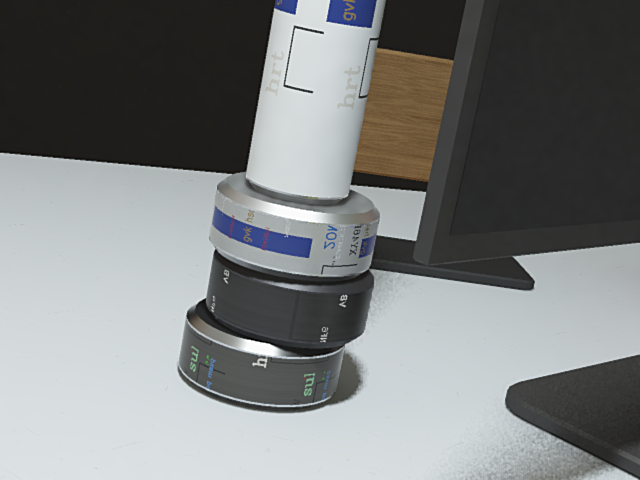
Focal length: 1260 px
What's the depth of the point at column 418, row 171 in this frame? Looks like 2.225 m.
Report the depth value at the can at column 288, row 306. It's 0.616 m away.
Which is more close to camera, the point at column 323, row 298 or the point at column 86, row 279? Should be the point at column 323, row 298.
In this image, which is closer: the point at column 278, row 216 or the point at column 200, row 281? The point at column 278, row 216, it seems.
